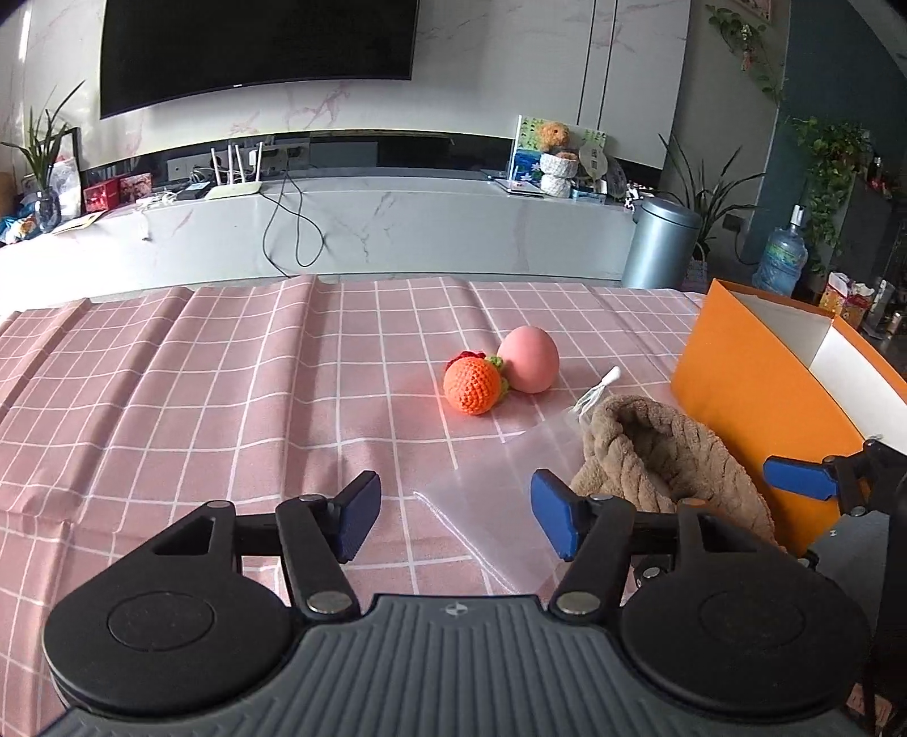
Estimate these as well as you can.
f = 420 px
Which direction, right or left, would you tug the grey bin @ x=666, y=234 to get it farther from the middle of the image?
Right.

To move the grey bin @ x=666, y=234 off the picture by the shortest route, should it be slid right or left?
Right.

